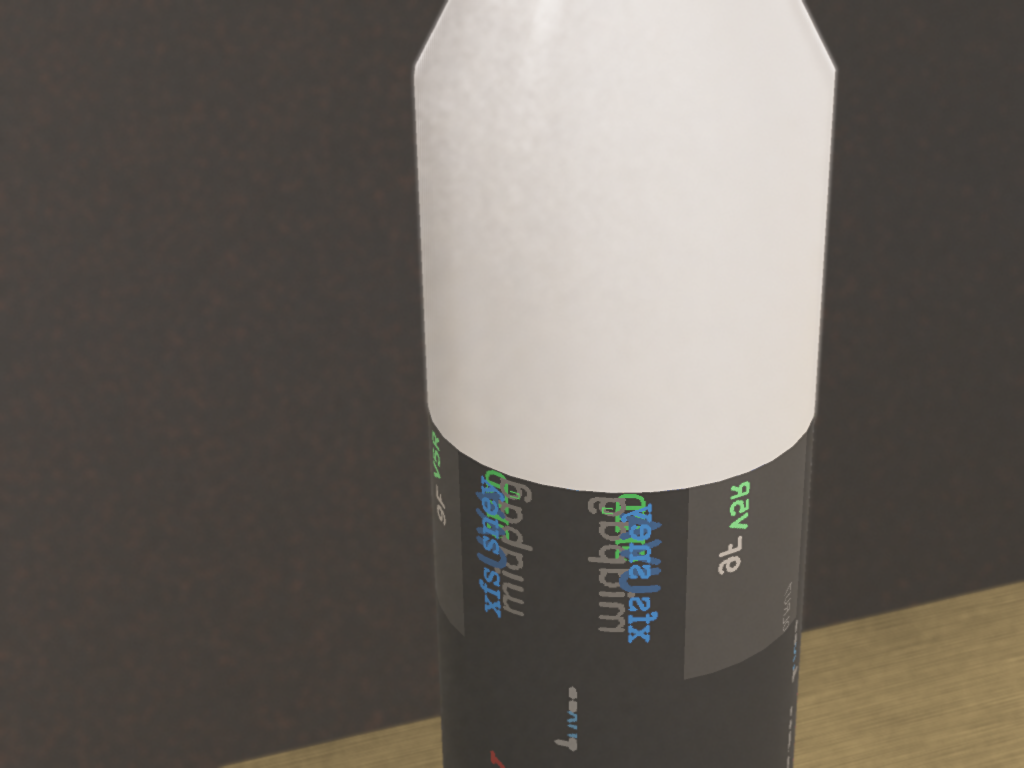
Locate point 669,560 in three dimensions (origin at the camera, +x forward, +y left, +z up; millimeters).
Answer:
(416, -33, -38)

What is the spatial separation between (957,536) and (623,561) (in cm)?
72.6

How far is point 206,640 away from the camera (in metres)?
0.962

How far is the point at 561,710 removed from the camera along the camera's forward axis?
17.18 inches

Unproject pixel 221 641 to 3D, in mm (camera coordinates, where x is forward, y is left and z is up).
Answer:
(965, 143, -127)

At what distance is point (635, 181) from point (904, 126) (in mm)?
626

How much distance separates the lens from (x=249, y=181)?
2.839ft

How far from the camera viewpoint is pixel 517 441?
1.344 ft

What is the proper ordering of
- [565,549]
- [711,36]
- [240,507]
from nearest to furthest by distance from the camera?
[711,36]
[565,549]
[240,507]

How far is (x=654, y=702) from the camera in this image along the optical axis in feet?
1.419

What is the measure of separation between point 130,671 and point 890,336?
0.424 meters

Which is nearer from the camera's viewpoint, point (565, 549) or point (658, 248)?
point (658, 248)

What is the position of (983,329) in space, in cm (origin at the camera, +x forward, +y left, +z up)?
(104.4, -25.1, 2.9)

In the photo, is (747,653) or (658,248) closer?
(658,248)

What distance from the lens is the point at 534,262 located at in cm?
38.8

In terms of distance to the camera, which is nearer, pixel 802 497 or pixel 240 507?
pixel 802 497

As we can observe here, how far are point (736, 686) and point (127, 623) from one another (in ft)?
1.829

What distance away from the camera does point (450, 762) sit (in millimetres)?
476

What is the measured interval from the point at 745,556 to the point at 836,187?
57.6cm

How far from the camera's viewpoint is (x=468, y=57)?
0.387m

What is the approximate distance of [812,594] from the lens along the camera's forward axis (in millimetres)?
1084

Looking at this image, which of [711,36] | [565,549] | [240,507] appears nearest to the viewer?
[711,36]

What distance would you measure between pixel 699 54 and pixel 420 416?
0.585 metres
